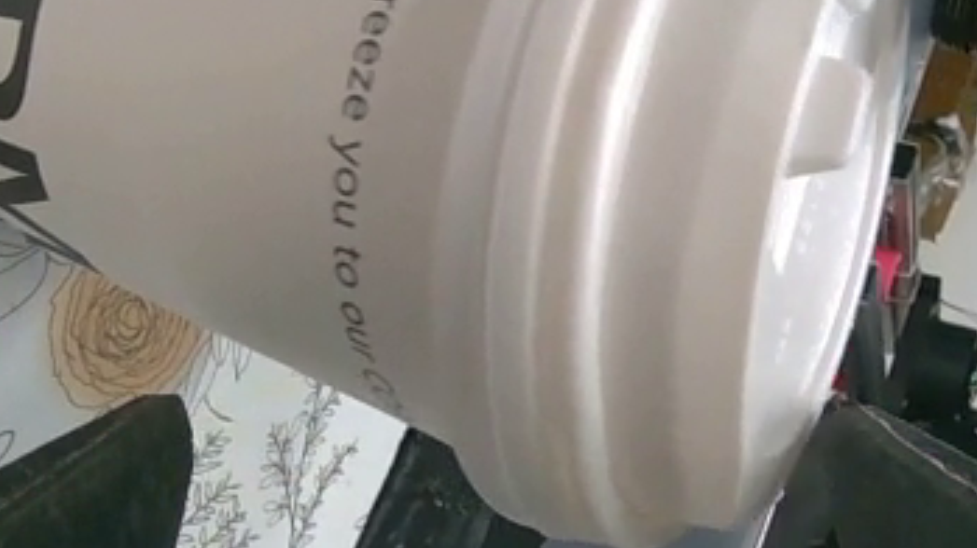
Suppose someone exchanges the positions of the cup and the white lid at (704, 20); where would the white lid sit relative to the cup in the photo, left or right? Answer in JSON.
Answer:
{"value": "left"}
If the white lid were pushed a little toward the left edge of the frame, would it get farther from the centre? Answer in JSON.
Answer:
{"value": "no"}
